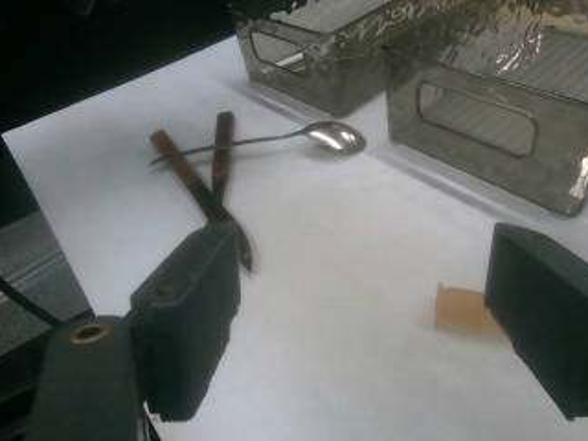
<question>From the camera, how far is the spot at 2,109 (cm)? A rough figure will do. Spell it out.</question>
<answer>One hundred twelve centimetres</answer>
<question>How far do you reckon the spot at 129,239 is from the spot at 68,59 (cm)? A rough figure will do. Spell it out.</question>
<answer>One hundred four centimetres</answer>
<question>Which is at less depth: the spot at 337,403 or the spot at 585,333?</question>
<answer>The spot at 585,333</answer>
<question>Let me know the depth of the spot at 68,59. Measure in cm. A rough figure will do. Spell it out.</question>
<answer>One hundred eleven centimetres</answer>
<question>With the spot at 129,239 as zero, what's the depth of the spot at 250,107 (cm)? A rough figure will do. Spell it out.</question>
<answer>Ten centimetres</answer>
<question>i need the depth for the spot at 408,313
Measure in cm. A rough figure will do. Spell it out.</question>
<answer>Twenty-one centimetres</answer>
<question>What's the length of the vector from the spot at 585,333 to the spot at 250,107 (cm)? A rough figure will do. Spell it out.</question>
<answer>Thirty-seven centimetres</answer>
